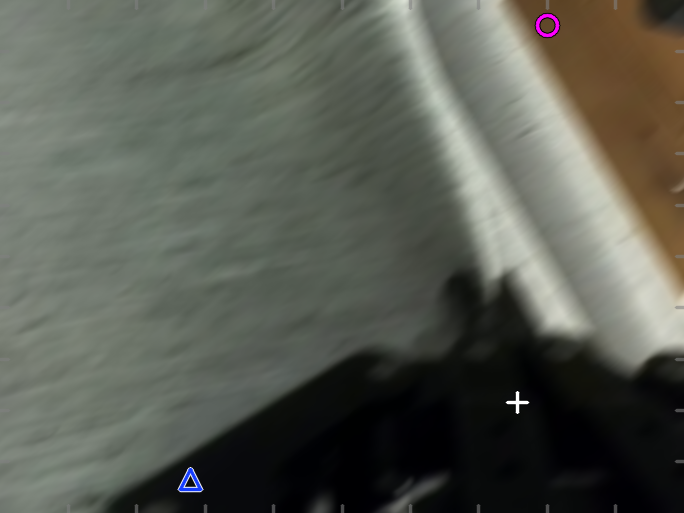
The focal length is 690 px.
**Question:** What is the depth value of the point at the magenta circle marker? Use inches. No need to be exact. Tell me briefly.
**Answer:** 48 inches from the camera.

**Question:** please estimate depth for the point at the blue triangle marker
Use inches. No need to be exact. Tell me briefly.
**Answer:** Roughly 4 inches.

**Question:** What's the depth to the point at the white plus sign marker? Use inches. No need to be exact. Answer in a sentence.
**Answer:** The camera is 4 inches from the point at the white plus sign marker.

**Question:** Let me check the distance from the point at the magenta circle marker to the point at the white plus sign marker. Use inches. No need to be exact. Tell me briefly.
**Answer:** ~49 inches

